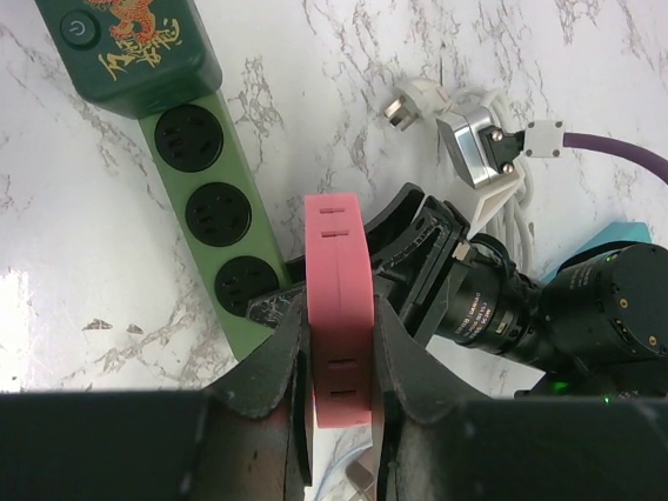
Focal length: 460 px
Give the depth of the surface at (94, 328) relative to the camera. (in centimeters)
27.2 centimeters
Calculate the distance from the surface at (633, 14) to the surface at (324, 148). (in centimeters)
39.9 centimeters
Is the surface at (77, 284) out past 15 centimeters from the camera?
yes
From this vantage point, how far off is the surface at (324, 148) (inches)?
13.0 inches
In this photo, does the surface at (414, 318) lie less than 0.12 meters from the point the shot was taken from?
no
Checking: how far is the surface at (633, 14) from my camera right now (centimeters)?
47.4 centimeters
